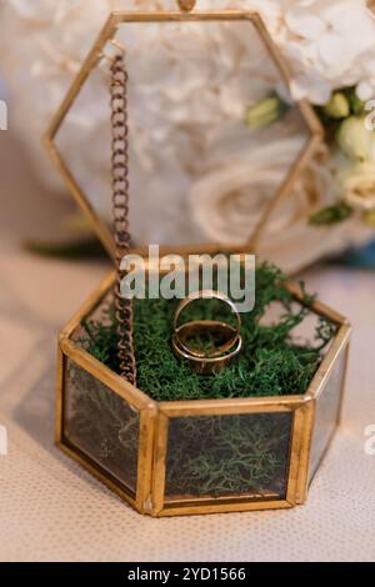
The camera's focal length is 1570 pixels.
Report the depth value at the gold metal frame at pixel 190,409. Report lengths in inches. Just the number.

17.9

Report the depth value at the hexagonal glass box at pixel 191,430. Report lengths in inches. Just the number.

18.1

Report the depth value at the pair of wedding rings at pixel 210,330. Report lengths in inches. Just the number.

20.1

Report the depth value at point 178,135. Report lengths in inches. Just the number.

21.7

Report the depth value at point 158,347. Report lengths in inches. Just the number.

19.2

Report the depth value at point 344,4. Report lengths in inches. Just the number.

19.4

